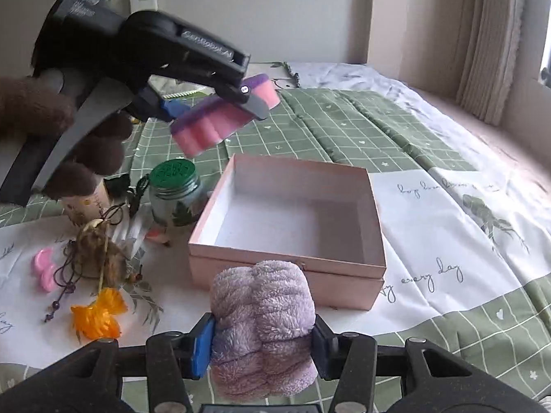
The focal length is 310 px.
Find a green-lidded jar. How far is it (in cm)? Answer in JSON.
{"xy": [177, 194], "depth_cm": 38.0}
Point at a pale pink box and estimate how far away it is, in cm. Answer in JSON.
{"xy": [311, 214], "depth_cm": 43.4}
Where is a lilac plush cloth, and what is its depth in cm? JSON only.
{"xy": [261, 307], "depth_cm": 12.1}
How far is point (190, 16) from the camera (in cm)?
116.6
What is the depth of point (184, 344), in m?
0.094
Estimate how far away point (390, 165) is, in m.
0.536
